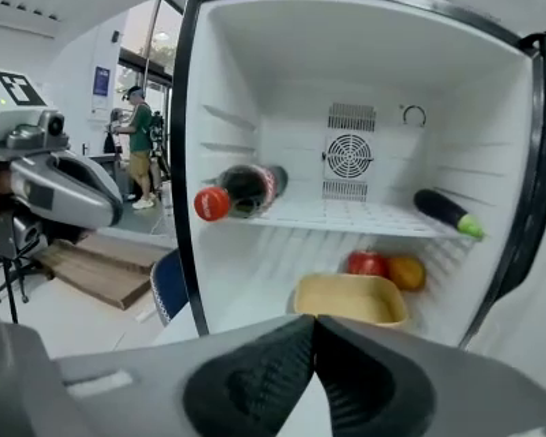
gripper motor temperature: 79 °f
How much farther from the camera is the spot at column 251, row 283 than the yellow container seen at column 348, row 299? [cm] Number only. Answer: 8.2
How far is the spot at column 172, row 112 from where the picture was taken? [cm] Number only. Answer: 19.6
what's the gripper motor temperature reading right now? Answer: the gripper motor is reading 79 °f.
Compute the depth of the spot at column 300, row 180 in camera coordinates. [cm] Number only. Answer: 40.1
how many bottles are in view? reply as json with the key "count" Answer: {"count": 1}
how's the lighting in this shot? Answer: bright, with a slightly soft image
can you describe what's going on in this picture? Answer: a gripper is facing an open white fridge with a red-capped bottle and an eggplant on the upper shelf, and a yellowish tray with a red and an orange round item below. off to the left there's a room with another robot arm or gripper and a person in a green shirt standing in the background.
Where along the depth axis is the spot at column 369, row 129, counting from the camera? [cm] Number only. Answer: 33.9
